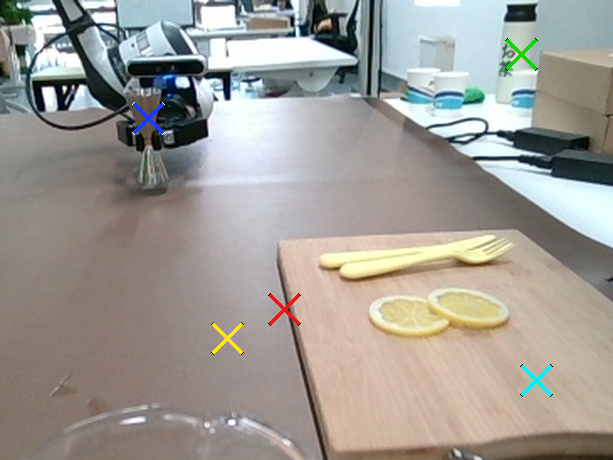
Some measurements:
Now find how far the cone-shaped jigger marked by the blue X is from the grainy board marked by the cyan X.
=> 58.9 centimetres.
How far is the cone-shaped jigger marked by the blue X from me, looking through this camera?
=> 82.4 centimetres.
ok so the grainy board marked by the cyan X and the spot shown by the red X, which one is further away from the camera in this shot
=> The spot shown by the red X.
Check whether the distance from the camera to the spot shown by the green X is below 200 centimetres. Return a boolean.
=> True
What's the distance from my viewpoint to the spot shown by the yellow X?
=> 48.4 centimetres.
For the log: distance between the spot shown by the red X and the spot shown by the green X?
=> 120.4 centimetres.
